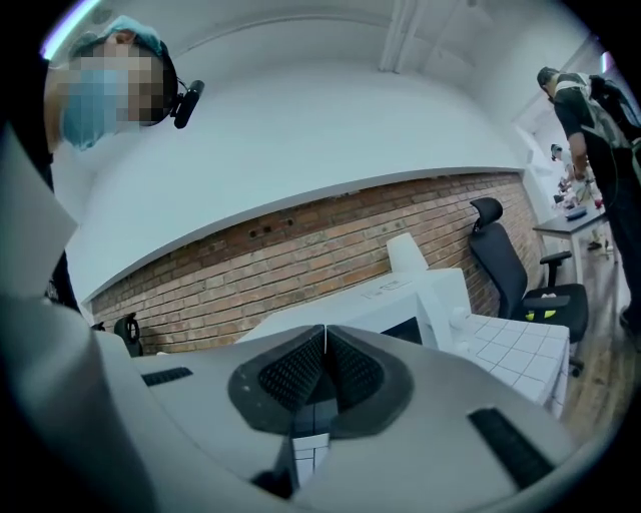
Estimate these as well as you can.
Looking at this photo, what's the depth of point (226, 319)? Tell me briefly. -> The picture puts point (226, 319) at a depth of 634 millimetres.
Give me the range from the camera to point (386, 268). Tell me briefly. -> Judging by eye, point (386, 268) is 713 millimetres from the camera.
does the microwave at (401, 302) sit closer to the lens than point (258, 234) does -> Yes
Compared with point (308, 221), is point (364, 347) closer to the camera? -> Yes
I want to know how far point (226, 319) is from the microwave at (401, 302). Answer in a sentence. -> A straight line from point (226, 319) to the microwave at (401, 302) would be 772 millimetres long.
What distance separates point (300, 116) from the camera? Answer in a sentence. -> Seen from the camera, point (300, 116) lies at a depth of 696 millimetres.
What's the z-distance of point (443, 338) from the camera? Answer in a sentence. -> The estimated depth of point (443, 338) from the camera is 181 millimetres.
